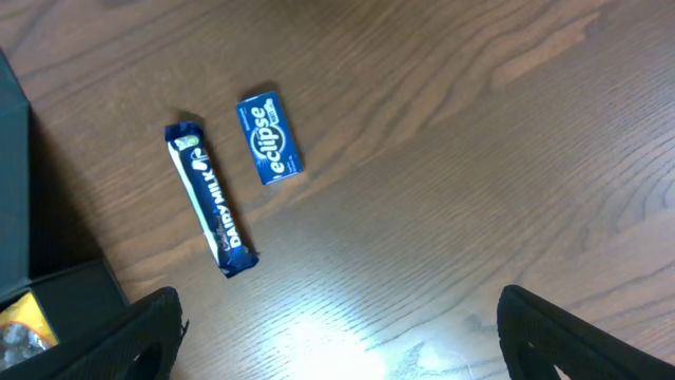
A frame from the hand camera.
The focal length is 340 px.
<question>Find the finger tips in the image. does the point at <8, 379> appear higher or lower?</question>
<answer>lower</answer>
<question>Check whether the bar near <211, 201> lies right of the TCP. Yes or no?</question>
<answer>no</answer>
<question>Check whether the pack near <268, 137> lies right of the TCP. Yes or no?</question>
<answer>no</answer>
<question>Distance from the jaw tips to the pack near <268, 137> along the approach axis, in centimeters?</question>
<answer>22.4</answer>
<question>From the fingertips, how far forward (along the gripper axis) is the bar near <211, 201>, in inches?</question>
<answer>7.9</answer>
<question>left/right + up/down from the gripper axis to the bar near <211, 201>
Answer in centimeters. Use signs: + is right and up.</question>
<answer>-11.1, -6.6</answer>
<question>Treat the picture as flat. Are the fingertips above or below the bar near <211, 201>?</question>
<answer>below</answer>
